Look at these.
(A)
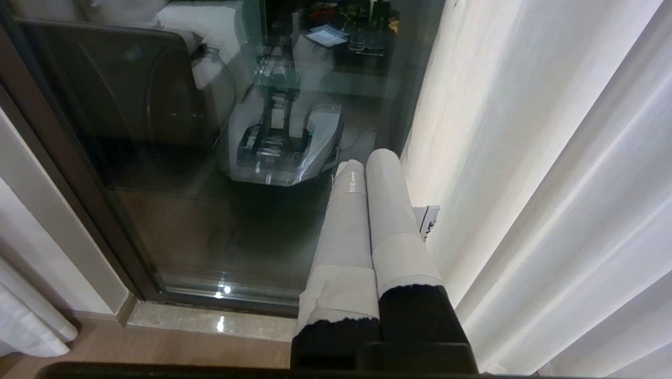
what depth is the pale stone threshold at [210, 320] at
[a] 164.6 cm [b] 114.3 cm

b

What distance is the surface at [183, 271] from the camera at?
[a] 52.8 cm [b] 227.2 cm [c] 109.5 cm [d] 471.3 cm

c

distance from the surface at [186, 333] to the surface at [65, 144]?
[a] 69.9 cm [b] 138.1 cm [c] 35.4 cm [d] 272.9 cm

a

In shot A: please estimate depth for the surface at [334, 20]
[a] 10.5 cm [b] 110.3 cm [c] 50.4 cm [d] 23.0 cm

c

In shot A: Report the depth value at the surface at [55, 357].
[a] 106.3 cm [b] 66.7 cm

a

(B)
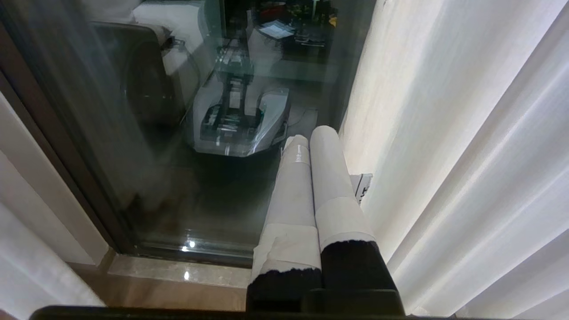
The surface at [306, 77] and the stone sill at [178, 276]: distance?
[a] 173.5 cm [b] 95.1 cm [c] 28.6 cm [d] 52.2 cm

b

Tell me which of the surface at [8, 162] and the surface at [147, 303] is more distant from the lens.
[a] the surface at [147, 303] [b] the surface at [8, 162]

a

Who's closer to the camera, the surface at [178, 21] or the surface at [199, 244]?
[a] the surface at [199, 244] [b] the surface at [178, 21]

b

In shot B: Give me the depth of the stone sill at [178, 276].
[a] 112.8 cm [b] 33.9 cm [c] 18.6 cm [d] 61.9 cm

a

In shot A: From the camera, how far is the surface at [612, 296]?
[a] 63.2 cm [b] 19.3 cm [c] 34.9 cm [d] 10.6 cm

a

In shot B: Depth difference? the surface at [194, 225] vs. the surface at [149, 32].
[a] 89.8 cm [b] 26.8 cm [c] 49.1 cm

c

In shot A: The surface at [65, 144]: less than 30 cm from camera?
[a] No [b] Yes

a

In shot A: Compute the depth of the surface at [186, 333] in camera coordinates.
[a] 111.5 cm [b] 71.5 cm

a

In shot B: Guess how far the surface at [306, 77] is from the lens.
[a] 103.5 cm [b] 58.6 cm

b

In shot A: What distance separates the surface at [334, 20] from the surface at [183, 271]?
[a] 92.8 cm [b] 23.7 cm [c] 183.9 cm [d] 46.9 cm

a

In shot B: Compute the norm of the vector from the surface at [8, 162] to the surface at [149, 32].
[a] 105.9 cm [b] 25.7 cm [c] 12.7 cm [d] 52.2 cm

d

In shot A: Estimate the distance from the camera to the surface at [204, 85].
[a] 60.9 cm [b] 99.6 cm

a

